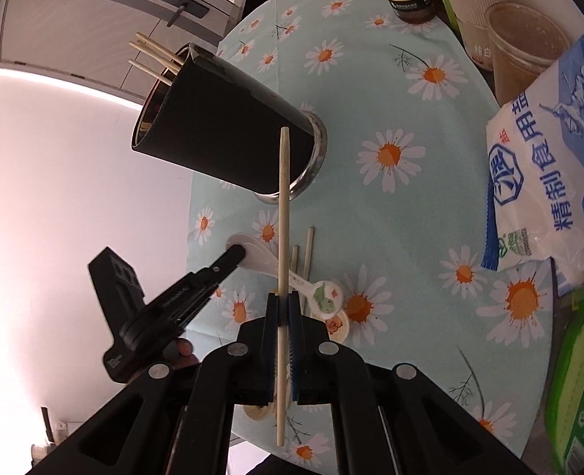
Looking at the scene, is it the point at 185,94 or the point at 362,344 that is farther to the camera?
the point at 362,344

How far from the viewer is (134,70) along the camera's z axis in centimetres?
99.3

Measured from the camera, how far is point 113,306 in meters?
0.171

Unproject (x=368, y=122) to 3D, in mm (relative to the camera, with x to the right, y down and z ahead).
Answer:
(75, -111, 218)

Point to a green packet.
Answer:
(582,381)

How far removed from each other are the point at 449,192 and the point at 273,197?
18.1 cm

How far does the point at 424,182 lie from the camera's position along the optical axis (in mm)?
177

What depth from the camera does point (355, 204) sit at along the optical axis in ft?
0.712

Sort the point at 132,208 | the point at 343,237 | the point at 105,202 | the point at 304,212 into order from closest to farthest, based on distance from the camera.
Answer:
the point at 343,237 → the point at 304,212 → the point at 105,202 → the point at 132,208

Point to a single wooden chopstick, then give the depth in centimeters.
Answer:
(283, 221), 12.8 centimeters

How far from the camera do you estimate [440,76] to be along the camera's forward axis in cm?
16.8

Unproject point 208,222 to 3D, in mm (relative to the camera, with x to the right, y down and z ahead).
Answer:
(-128, -23, 374)

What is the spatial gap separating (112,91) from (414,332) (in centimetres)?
180.4

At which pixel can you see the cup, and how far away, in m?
(226, 130), 0.178 m

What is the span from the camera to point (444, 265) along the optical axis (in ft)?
0.523

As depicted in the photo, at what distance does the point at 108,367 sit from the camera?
148 mm

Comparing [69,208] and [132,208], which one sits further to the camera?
[132,208]

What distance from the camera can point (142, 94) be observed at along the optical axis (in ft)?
3.930

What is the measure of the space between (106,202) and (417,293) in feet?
5.040

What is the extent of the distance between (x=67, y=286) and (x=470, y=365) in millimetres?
1563

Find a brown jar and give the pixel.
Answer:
(524,45)
